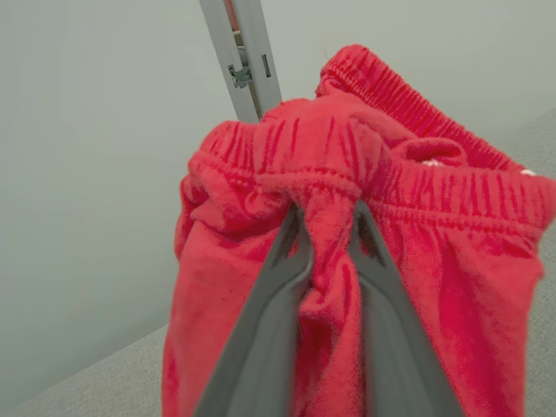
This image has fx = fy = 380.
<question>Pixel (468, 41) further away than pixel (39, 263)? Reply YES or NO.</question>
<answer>YES</answer>
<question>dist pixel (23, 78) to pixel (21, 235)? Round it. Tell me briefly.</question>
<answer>roughly 21 cm</answer>
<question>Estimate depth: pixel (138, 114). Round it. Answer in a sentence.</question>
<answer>It's 53 cm away.</answer>
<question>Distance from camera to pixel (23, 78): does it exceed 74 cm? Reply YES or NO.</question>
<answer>NO</answer>
